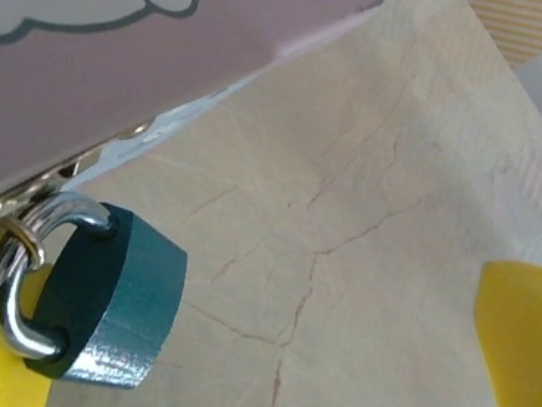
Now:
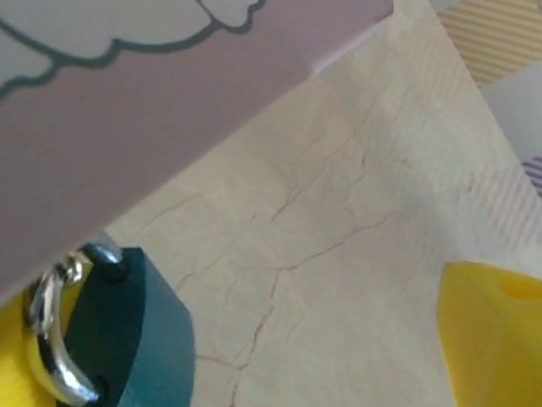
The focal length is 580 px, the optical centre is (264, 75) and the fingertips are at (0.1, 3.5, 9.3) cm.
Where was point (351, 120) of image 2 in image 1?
[380, 108]
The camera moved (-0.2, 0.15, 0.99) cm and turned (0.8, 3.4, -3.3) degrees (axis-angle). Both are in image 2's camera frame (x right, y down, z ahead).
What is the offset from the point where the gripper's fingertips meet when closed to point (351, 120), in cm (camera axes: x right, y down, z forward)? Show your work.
In image 1: (380, 108)
Lens distortion: small
With the camera's turn undone = (380, 108) rotated by (-0.8, -3.4, 3.3) degrees = (342, 121)
Disparity in x = 342 - 351 = -9 px, too small to triangulate
Depth ≈ 26.8 cm
Right of the camera = (x - centre x) × depth / focal length = (351 - 264) × 26.8 / 580 = 4.0 cm
Down from the camera = (y - centre y) × depth / focal length = (120 - 75) × 26.8 / 580 = 2.1 cm
Offset = (right, down, depth) - fingertips = (4.0, 2.1, 26.8) - (0.1, 3.5, 9.3) = (3.9, -1.4, 17.5) cm
Between the fingers? no
